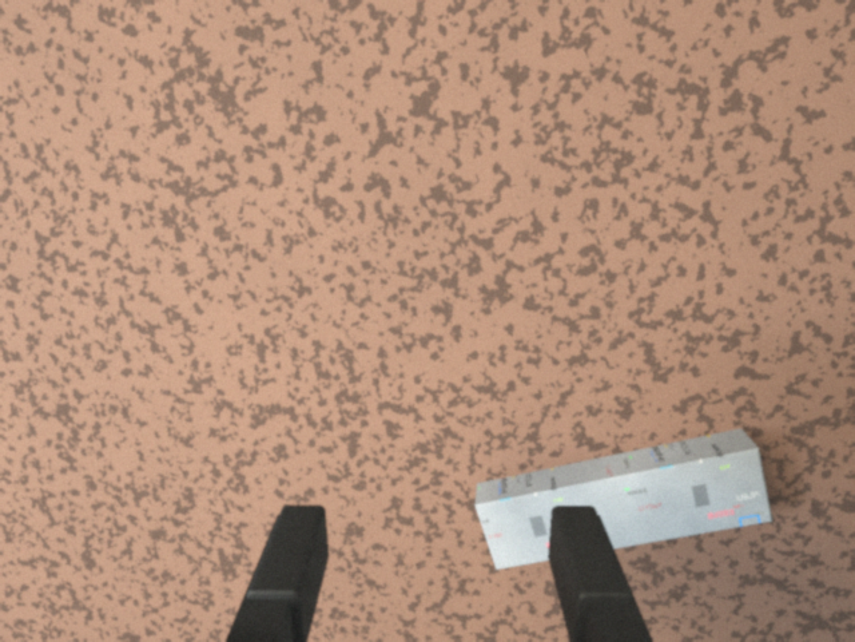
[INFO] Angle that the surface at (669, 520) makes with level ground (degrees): 0°
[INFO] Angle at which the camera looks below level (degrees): 72°
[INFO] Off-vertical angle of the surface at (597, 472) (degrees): 0°
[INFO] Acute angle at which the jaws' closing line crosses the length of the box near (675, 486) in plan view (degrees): 17°
